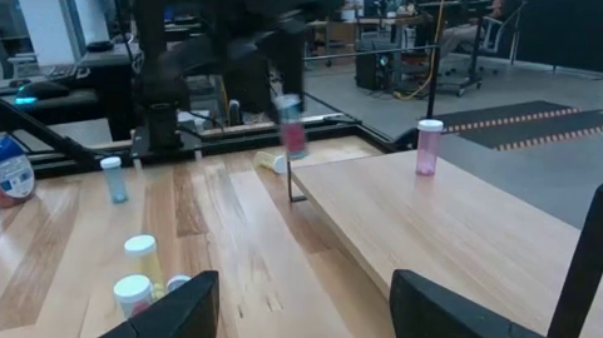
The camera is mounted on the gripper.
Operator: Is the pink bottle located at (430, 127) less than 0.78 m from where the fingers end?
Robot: Yep
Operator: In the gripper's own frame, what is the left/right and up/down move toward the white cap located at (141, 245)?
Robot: You'd move 0.122 m to the left and 0.089 m down.
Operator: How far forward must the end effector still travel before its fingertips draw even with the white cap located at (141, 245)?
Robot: About 0.222 m.
